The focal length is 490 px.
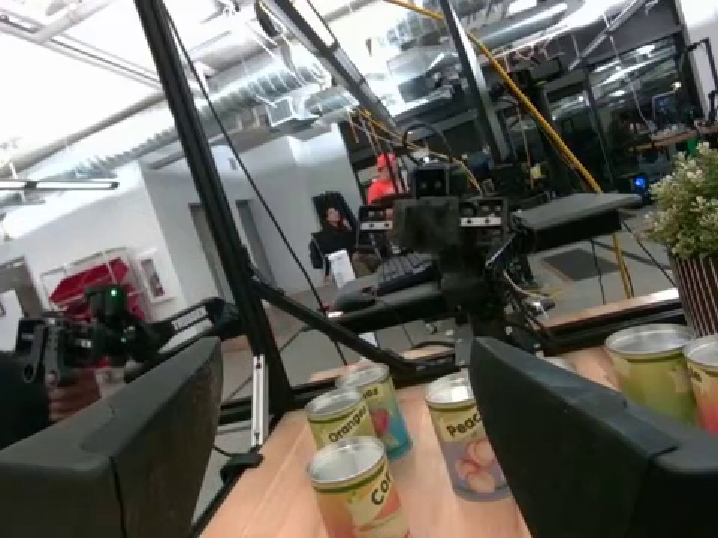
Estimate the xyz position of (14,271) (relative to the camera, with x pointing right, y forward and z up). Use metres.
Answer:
(-3.466, 4.496, -0.021)

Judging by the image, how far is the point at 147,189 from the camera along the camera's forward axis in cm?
499.2

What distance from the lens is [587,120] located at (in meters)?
4.859

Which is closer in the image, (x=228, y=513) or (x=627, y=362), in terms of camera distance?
(x=627, y=362)

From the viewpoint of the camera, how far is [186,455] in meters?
0.078

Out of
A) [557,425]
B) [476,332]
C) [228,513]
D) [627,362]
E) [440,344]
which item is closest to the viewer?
[557,425]

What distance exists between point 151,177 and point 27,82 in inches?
70.44

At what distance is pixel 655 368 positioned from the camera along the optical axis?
0.426 m

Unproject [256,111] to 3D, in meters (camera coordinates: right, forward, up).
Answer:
(-1.031, 4.758, 1.580)

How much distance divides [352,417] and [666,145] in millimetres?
5268

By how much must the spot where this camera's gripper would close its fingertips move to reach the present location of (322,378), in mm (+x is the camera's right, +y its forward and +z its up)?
(-68, 772, -182)

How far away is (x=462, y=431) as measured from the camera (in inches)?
17.25

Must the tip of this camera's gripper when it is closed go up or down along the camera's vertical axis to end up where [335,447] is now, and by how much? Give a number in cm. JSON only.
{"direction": "down", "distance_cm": 13.4}

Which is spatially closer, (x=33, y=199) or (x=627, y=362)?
(x=627, y=362)

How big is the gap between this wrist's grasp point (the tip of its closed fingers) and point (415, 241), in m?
0.480

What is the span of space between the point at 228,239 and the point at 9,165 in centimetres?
455.9

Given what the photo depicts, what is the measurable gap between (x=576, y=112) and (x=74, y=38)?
4.402 m

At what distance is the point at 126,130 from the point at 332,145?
201.1 cm

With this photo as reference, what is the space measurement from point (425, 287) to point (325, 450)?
2.604 feet

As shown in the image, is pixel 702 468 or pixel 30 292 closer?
pixel 702 468

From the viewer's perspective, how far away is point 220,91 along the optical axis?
4352 millimetres

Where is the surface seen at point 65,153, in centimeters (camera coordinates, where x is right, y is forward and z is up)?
(-281.5, 434.5, 111.5)

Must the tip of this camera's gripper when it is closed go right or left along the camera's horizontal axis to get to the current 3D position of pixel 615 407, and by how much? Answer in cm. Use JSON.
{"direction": "right", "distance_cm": 3.9}

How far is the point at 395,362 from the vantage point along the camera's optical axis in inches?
30.83

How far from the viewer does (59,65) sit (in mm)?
3314

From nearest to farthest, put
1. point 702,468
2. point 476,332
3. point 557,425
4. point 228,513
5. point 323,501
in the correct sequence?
point 702,468 → point 557,425 → point 323,501 → point 228,513 → point 476,332

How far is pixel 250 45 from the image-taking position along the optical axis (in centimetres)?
403.6
